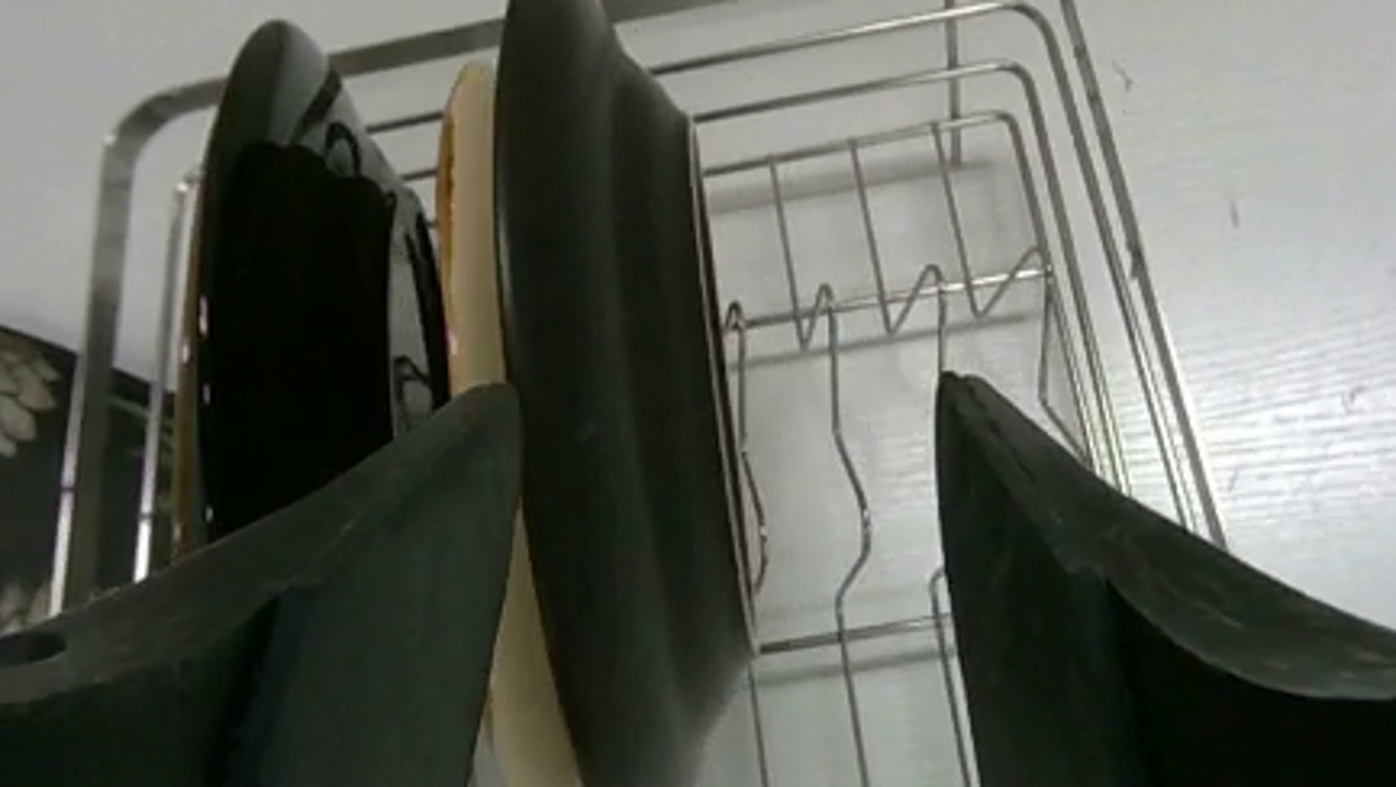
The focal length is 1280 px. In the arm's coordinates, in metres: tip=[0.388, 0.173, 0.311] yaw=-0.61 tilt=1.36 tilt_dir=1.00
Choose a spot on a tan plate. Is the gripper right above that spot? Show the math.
Tan plate: pixel (530, 740)
Where the gripper would land: (901, 724)
Error right in the picture: about -0.060 m
Error up in the picture: about -0.022 m
Picture right, in the arm's axes = (cos(yaw), sin(yaw)) = (cos(-0.61), sin(-0.61)) = (0.820, -0.573)
Picture up, in the arm's axes = (-sin(yaw), cos(yaw)) = (0.573, 0.820)
Move = error right * picture right + error up * picture up = -0.060 * (0.820, -0.573) + (-0.022) * (0.573, 0.820) = (-0.062, 0.016) m
Goal = tip + move = (0.388, 0.173) + (-0.062, 0.016) = (0.326, 0.189) m
Length of the move = sqrt((-0.062)^2 + 0.016^2) = 0.064 m
Lined up (within 0.02 m)? 0.064 >= 0.02, so no
